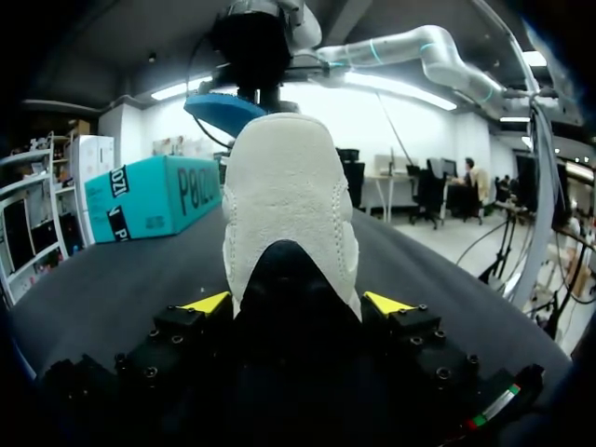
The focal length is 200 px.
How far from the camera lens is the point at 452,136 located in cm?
318.8

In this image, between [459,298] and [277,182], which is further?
[459,298]

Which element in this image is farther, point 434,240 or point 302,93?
point 302,93

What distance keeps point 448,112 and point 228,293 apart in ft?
17.713

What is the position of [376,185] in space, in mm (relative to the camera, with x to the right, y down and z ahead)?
(1369, -748, 3200)

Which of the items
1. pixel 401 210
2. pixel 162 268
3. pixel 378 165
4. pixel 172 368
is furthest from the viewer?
pixel 401 210

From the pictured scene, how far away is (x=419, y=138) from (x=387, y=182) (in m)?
1.377

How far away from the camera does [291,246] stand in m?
0.087

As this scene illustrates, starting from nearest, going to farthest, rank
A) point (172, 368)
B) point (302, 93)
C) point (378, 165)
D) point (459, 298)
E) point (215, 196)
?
1. point (172, 368)
2. point (459, 298)
3. point (215, 196)
4. point (302, 93)
5. point (378, 165)

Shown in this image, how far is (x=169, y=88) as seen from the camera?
2.018 meters

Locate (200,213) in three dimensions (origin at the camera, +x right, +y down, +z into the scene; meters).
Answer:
(-0.257, -0.039, 0.473)

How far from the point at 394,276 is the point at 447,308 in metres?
0.066

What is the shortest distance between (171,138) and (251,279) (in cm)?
380.7

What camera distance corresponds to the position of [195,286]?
0.167 metres

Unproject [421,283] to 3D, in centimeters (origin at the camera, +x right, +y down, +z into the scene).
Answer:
(11.4, 5.1, 15.2)

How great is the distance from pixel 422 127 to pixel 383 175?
70.12 inches

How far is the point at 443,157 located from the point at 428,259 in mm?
4698

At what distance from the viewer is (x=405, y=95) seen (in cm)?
288.6

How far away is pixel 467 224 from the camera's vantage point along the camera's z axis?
2706 millimetres

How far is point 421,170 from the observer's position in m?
2.402

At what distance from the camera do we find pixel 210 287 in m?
0.168

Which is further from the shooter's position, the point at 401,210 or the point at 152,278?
the point at 401,210

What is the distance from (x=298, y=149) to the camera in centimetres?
9.2
